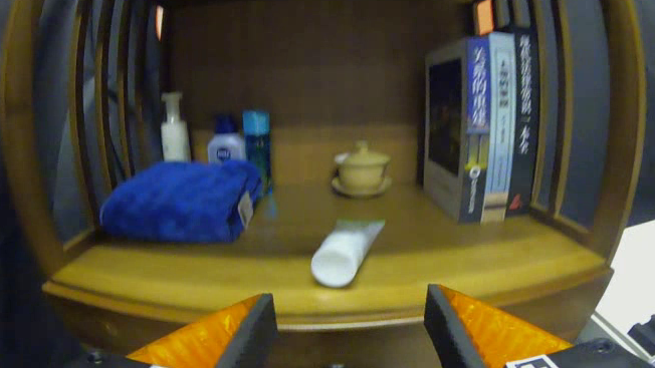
**how far away is the folded blue towel seen at <183, 201> from the camera in this shot
Answer in a sentence.**
From the viewpoint of this photo, the folded blue towel seen at <183, 201> is 328 mm away.

**is the lidded tea cup seen at <363, 170> further away than 900 mm from cam**
no

**Measure how far the folded blue towel seen at <183, 201> and point <549, 33> are from each other. Answer in a sentence.**
The Euclidean distance from the folded blue towel seen at <183, 201> to point <549, 33> measures 481 mm.

